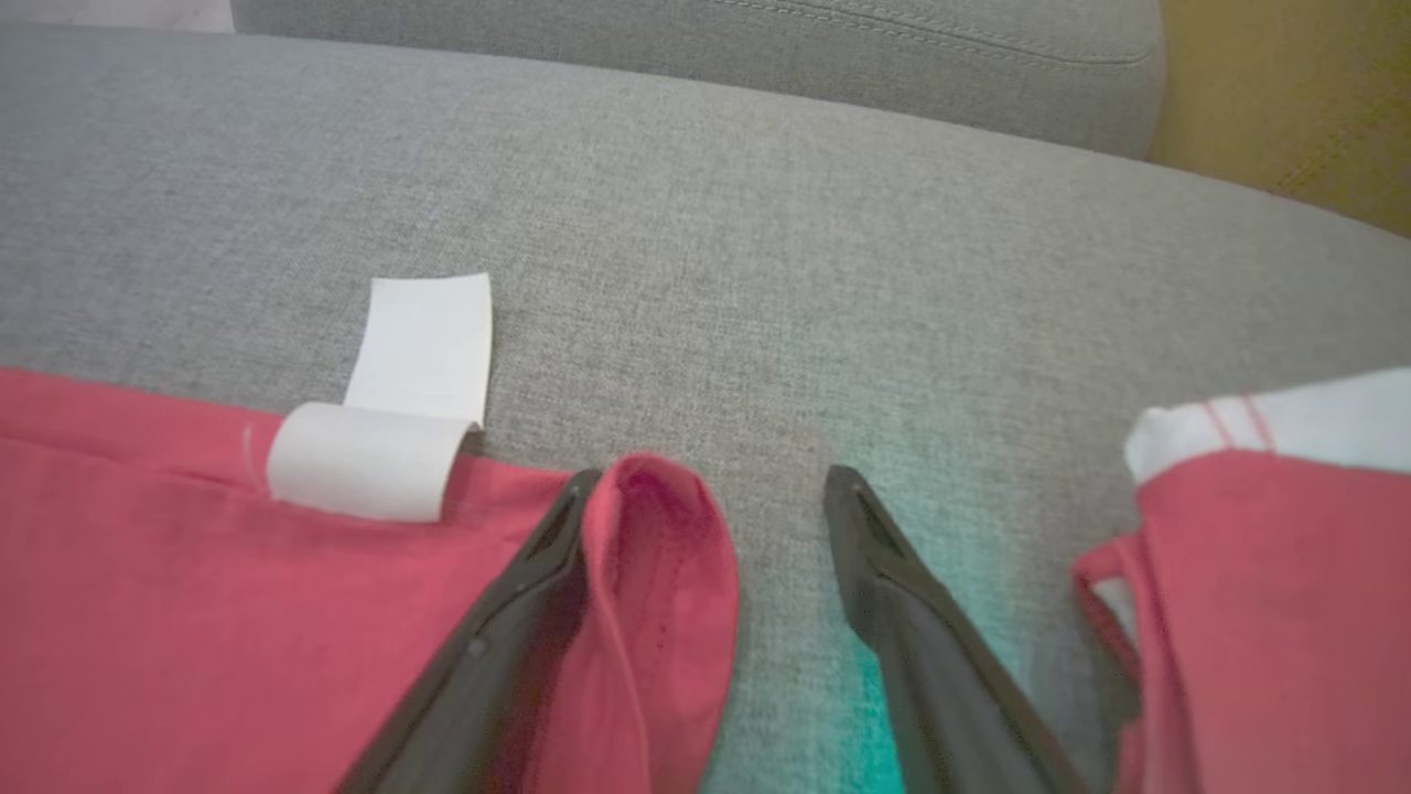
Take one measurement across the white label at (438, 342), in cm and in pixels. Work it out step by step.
Physical size ≈ 2.7 cm
Opposite edges: (363, 333), (491, 349)
Apparent size = √((491 - 363)² + (349 - 333)²) = 129 px
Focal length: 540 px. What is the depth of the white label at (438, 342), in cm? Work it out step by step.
Depth = focal length · physical size / apparent size = 540 · 2.7 / 129 = 11.3 cm
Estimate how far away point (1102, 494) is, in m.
0.110
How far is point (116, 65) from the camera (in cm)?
16.0
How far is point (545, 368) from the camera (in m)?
0.111
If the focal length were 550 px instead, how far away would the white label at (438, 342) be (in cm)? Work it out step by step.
Depth = focal length · physical size / apparent size = 550 · 2.7 / 129 = 11.5 cm
